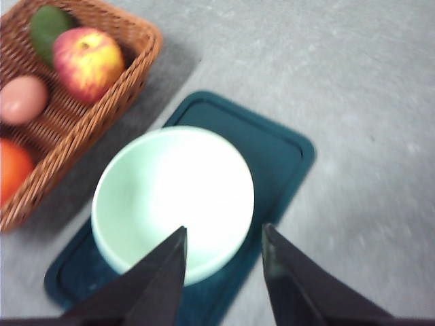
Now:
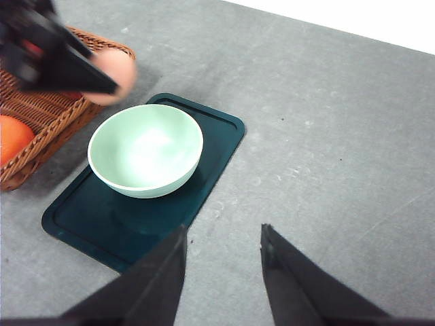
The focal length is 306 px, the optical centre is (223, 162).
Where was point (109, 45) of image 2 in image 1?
[126, 23]
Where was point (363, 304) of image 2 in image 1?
on the gripper
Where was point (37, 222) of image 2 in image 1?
[40, 281]
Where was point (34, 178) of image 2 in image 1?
[38, 214]
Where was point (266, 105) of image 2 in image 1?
[349, 113]
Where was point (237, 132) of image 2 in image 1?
[303, 159]
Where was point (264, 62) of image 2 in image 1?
[348, 37]
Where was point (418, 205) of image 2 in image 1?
out of view
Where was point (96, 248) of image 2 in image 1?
out of view
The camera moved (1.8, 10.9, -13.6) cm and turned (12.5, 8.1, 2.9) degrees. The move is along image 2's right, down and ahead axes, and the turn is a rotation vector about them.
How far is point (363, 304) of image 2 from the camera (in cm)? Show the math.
In image 1: it moves with the camera, so can't triangulate
Depth by eye ≈ 7.2 cm
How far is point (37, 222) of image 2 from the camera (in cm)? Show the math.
In image 1: (40, 281)
Lens distortion: small
Corrected for the turn = (40, 281) rotated by (-12.5, -8.1, -2.9) degrees = (-46, 400)
Parallax in y = 400 - 222 = 178 px
Pixels from centre = 400 - 162 = 238 px
Depth = (focal length * move down - pixels from centre * move ahead) / parallax = (306 * 10.9 - 238 * (-13.6)) / 178 = (3335.4 - (-3236.8)) / 178 = 6572.2 / 178 = 36.9 cm
